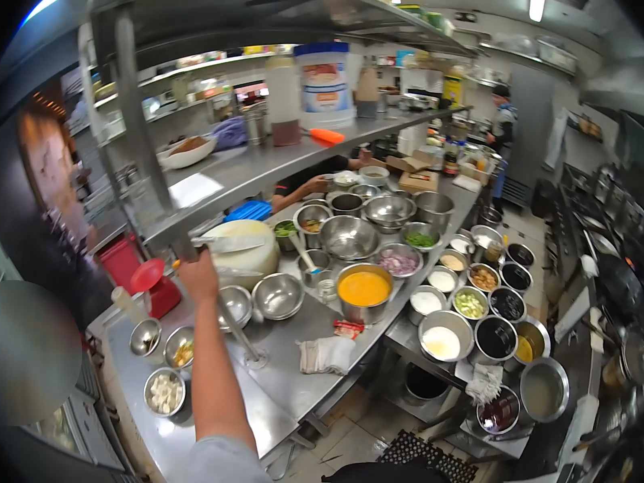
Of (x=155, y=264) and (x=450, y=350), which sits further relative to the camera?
(x=155, y=264)

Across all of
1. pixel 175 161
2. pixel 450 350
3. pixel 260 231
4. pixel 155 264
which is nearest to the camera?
pixel 175 161

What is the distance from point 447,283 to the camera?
783 millimetres

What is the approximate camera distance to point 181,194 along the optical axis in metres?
0.385

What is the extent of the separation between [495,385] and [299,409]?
0.546 m

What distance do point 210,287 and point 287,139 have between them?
364 millimetres

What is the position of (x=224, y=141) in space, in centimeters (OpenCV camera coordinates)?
(-25.8, -26.4, 58.1)

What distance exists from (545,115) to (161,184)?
365.8 centimetres

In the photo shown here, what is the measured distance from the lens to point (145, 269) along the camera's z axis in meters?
0.732

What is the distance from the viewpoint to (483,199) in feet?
5.173

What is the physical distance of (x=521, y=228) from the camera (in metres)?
2.145

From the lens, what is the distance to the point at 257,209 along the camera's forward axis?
6.713 feet

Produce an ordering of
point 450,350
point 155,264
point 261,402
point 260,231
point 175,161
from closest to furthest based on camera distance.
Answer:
point 175,161 < point 261,402 < point 450,350 < point 155,264 < point 260,231

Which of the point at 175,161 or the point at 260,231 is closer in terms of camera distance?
the point at 175,161

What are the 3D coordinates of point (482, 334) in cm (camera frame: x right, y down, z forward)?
(48.1, 27.5, 58.8)

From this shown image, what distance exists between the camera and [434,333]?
76.3 cm

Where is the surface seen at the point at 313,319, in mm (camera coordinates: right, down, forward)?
(-27, 251, 774)

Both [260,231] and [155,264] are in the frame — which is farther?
[260,231]

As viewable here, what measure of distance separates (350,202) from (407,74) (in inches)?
37.60

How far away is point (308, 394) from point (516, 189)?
287.2 cm

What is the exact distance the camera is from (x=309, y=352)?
25.41 inches

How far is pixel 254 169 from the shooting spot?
0.607 meters

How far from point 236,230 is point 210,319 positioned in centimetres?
64.2
